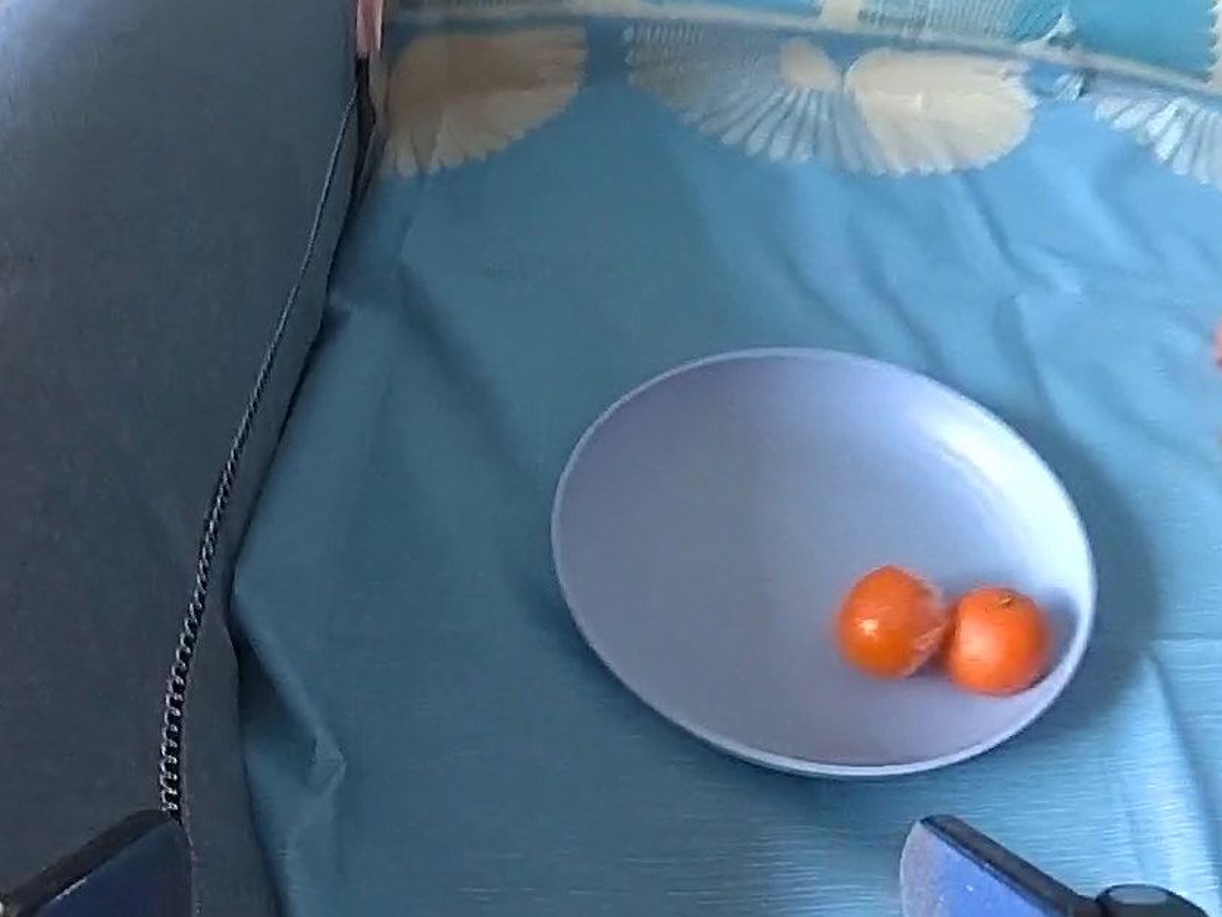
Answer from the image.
Prompt: What's smaller in real life, the pale blue plate at (717,510) or the orange fruit at (889,622)?
Response: The orange fruit.

Prompt: The pale blue plate at (717,510) stays where it is. Does the blue cloth at (554,908) need to move up or down in the image to get there?
Response: Up.

Prompt: Down or up in the picture: which way must the blue cloth at (554,908) go to end up at the orange fruit at (889,622)?
Response: Up.

Prompt: To end up at the blue cloth at (554,908), should the orange fruit at (889,622) be nudged left or right?
Response: Left.

